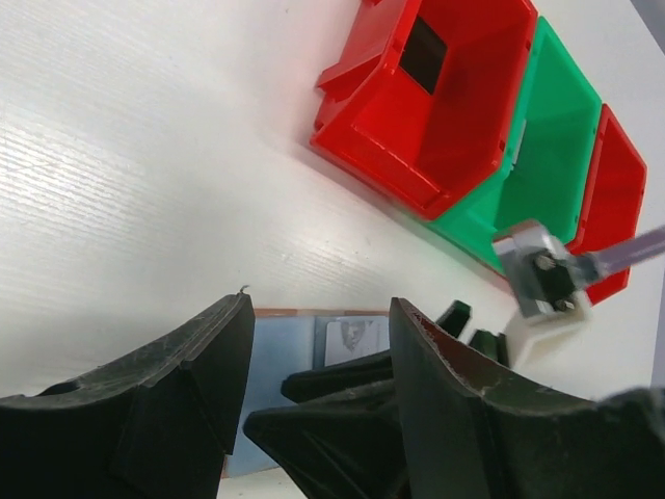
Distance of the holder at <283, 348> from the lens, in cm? About 30 cm.
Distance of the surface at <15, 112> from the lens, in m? About 0.21 m.
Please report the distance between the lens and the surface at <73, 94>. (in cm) About 23 cm.
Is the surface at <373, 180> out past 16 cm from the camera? Yep.
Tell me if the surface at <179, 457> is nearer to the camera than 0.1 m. Yep.
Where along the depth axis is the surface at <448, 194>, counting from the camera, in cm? About 33 cm.
